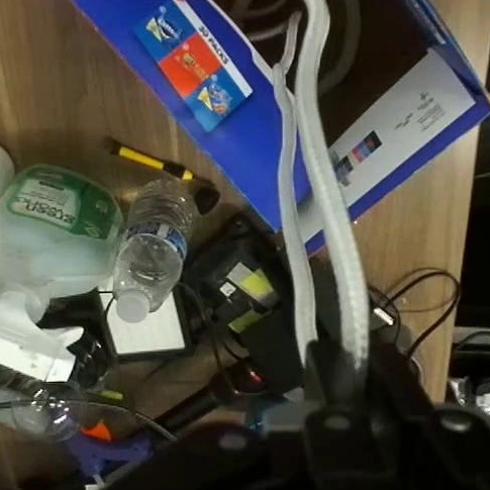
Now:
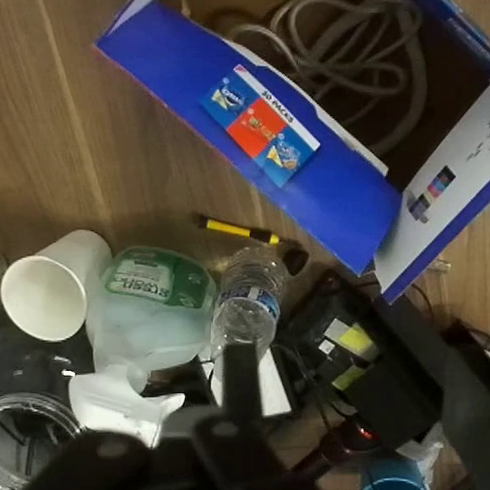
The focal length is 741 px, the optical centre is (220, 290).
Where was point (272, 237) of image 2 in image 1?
[185, 173]
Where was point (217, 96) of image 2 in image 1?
[152, 25]
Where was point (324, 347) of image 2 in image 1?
[225, 289]
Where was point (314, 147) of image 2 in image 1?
[246, 93]
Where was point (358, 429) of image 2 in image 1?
[248, 372]
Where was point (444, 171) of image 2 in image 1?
[370, 136]
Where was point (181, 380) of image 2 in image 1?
[75, 306]
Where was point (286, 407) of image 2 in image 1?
[180, 344]
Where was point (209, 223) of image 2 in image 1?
[122, 151]
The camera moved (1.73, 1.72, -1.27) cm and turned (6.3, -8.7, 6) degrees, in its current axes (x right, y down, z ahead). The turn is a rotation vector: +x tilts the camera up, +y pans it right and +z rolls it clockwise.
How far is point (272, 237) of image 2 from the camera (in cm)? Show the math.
Same point in image 1: (185, 173)
Lens distortion: small
With the camera's turn undone = (185, 173) rotated by (-6.3, 8.7, -6) degrees = (290, 254)
Parallax in x = 290 - 272 = 18 px
Pixels from centre = 290 - 220 = 70 px
Depth = (focal length * move right - pixels from centre * move ahead) / parallax = (741 * 1.73 - 70 * (-1.27)) / 18 = (1281.93 - (-88.9)) / 18 = 1370.83 / 18 = 76.2 cm
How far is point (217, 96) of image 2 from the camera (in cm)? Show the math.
Same point in image 1: (152, 25)
Lens distortion: small
With the camera's turn undone = (152, 25) rotated by (-6.3, 8.7, -6) degrees = (243, 117)
Parallax in x = 243 - 217 = 26 px
Pixels from centre = 243 - 220 = 23 px
Depth = (focal length * move right - pixels from centre * move ahead) / parallax = (741 * 1.73 - 23 * (-1.27)) / 26 = (1281.93 - (-29.21)) / 26 = 1311.14 / 26 = 50.4 cm
